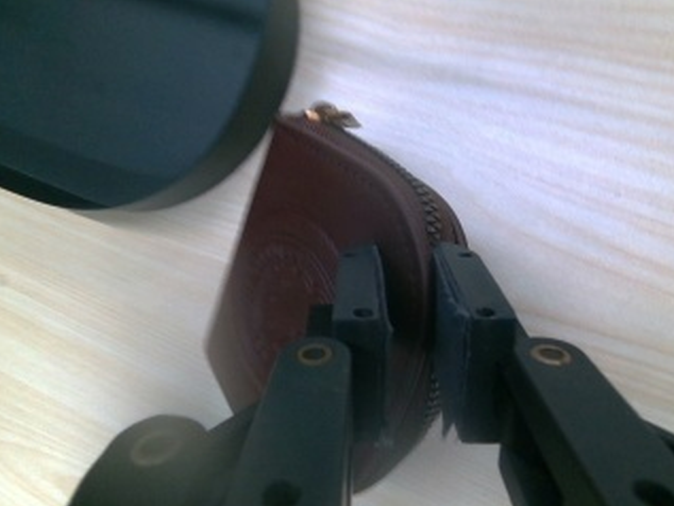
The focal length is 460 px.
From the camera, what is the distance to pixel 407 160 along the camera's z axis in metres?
0.177

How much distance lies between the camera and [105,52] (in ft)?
0.674

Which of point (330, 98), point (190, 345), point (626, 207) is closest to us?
point (626, 207)

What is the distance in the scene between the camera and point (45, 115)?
0.216 meters

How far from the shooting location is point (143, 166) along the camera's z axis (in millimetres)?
205

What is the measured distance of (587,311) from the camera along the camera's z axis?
0.163 m

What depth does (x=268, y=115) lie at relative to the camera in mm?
183

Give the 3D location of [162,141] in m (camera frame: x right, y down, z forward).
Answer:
(-0.074, -0.048, 0.201)

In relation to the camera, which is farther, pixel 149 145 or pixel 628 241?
pixel 149 145

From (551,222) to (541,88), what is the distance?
0.049m

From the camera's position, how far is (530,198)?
166 millimetres

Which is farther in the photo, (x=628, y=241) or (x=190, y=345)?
(x=190, y=345)

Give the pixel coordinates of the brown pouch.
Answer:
[339,234]

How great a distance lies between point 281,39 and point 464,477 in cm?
18.0

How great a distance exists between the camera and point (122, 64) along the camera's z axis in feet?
0.668

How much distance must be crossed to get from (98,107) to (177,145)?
4.3cm

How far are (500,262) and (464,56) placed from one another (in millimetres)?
78

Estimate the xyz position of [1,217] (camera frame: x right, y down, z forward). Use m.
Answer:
(-0.159, -0.017, 0.227)
